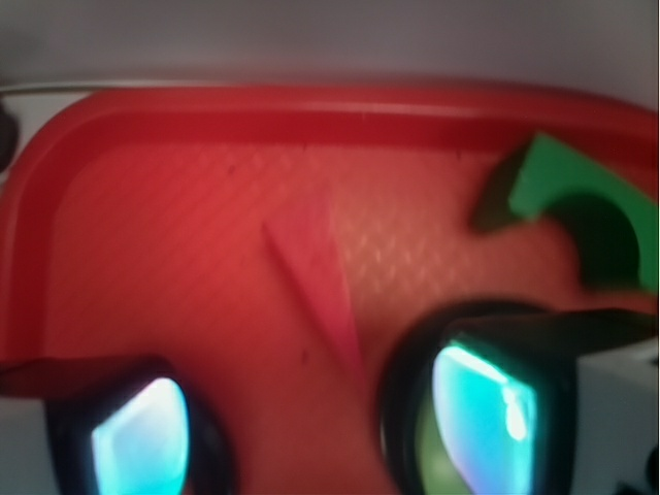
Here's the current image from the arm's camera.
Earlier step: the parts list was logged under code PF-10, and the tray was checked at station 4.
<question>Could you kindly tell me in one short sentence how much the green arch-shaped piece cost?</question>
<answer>I'm sorry, but its price can't be told from the photo.</answer>
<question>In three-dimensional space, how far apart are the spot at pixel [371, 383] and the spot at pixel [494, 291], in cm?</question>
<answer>6.1</answer>
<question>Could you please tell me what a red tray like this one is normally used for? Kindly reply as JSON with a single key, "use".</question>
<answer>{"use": "holding or carrying items"}</answer>
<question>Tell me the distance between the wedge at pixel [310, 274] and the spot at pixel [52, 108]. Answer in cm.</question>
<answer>14.5</answer>
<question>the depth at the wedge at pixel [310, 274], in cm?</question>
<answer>13.9</answer>
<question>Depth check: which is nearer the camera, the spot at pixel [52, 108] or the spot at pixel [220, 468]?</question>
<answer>spot at pixel [220, 468]</answer>
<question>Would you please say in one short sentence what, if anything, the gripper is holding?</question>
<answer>The gripper doesn't appear to be holding anything.</answer>
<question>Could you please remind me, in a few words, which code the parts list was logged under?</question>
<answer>Code PF-10</answer>
